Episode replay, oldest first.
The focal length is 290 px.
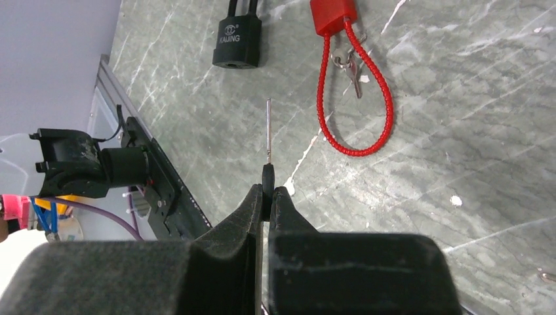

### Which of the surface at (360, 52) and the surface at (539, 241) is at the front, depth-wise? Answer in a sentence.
The surface at (539, 241) is nearer the lens.

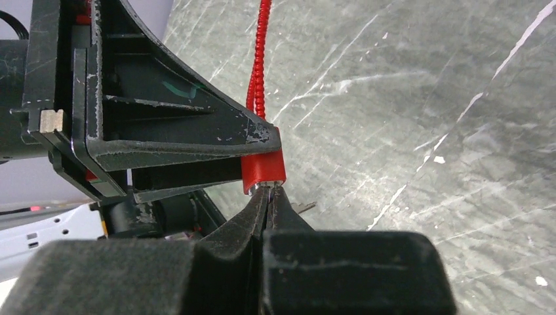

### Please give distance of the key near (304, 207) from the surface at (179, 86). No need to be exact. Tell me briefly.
Around 24 centimeters, point to point.

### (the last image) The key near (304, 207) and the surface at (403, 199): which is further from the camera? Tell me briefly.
the key near (304, 207)

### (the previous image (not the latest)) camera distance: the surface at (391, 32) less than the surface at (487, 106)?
No

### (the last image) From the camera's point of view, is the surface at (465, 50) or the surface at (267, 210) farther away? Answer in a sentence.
The surface at (465, 50) is farther.

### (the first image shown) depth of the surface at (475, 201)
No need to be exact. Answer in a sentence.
It's 18 centimeters away.

